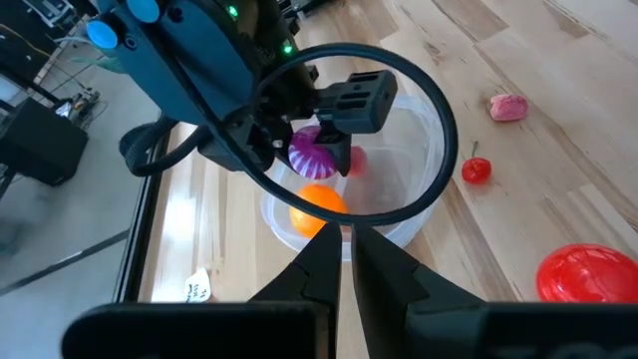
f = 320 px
For someone behind the camera facing the same way, is the red fruit located at (477,166) on their right-hand side?
a) no
b) yes
b

After a horizontal flip of the picture, which one should I tell a viewer is the leftmost, the red fruit located at (477,166) or the orange ball?
a) the orange ball
b) the red fruit
b

